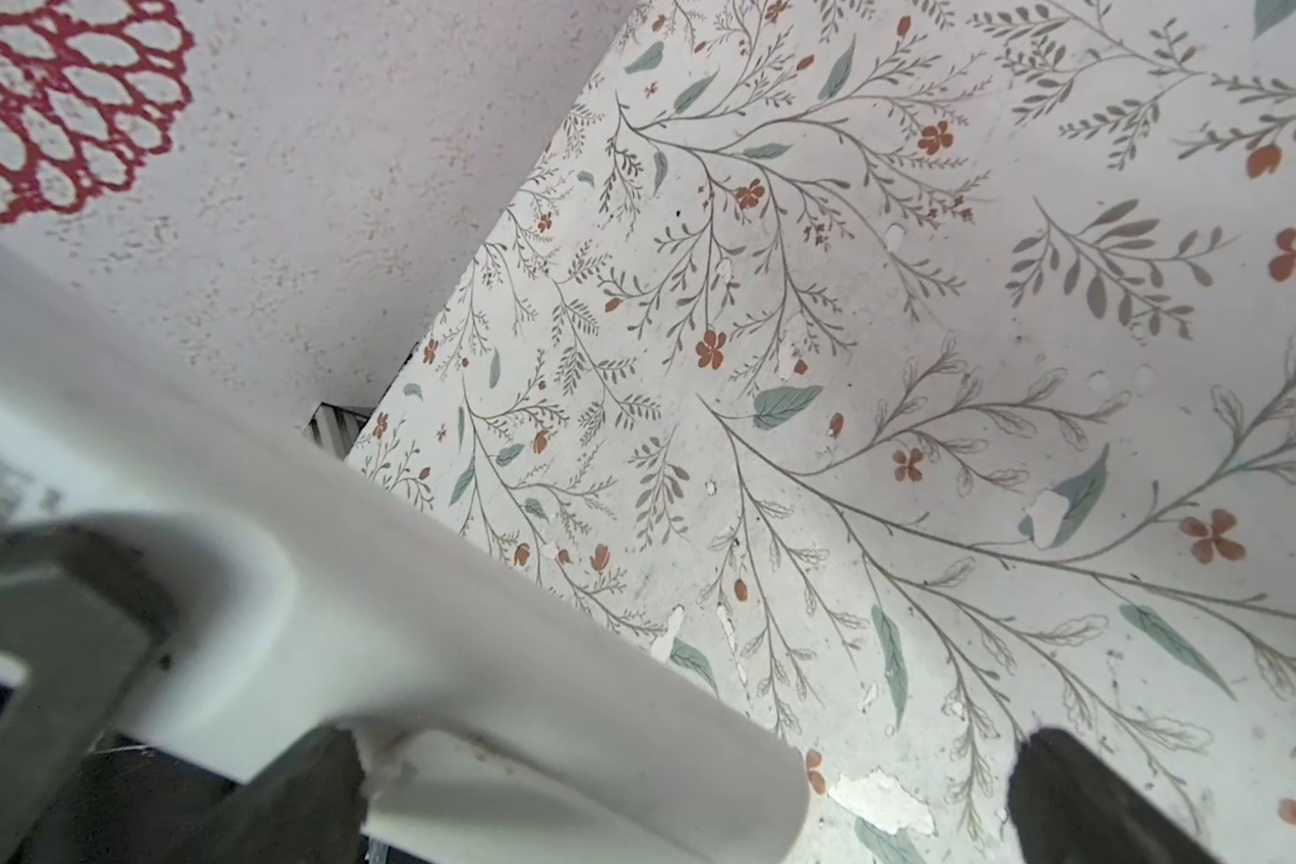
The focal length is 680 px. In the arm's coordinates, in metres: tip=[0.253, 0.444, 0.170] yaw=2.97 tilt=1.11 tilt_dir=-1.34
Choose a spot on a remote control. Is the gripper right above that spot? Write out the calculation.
Remote control: at (463, 663)
Where the gripper would land: (1004, 765)
Offset right in the image ~ -0.020 m
Offset up in the image ~ 0.012 m
Image right, in the arm's axes = (cos(yaw), sin(yaw)) = (cos(2.97), sin(2.97)) = (-0.985, 0.171)
Image up, in the arm's axes = (-sin(yaw), cos(yaw)) = (-0.171, -0.985)
Move = offset right * image right + offset up * image up = -0.020 * (-0.985, 0.171) + 0.012 * (-0.171, -0.985) = (0.018, -0.015) m
Goal = tip + move = (0.253, 0.444) + (0.018, -0.015) = (0.271, 0.429) m
Distance to move = sqrt(0.018**2 + (-0.015)**2) = 0.023 m
Lined up (within 0.02 m)? 0.023 >= 0.02, so no
